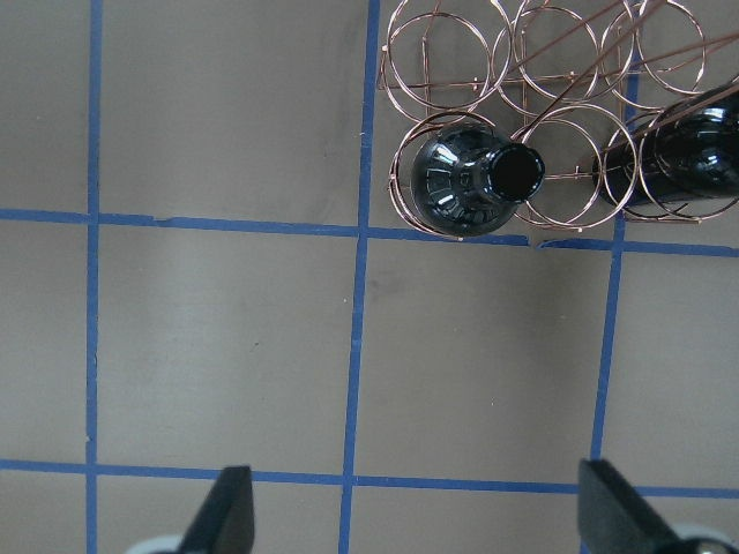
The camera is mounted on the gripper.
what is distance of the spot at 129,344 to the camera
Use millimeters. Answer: 495
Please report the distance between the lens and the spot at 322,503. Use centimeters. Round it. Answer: 52
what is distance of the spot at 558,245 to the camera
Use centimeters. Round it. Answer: 49
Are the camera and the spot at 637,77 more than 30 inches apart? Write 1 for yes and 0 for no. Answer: 0
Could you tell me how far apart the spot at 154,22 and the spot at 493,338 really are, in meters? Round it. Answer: 0.42
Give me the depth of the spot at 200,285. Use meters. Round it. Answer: 0.49
